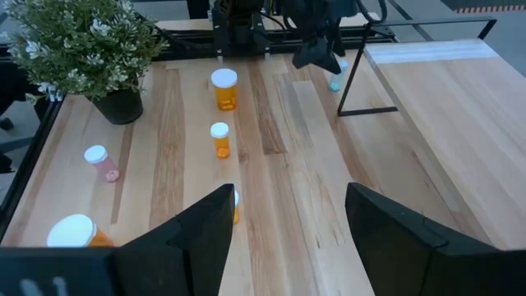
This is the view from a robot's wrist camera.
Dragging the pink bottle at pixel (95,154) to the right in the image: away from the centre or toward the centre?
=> toward the centre
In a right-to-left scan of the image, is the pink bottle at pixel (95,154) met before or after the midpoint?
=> after
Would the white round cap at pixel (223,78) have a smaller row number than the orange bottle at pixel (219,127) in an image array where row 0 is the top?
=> yes
